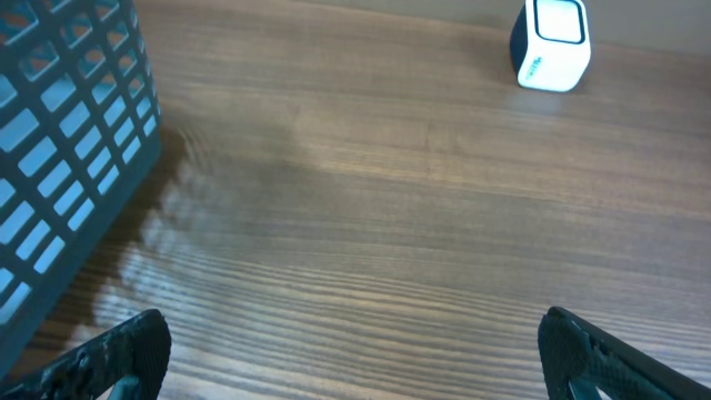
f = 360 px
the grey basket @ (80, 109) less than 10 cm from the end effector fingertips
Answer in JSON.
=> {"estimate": false}
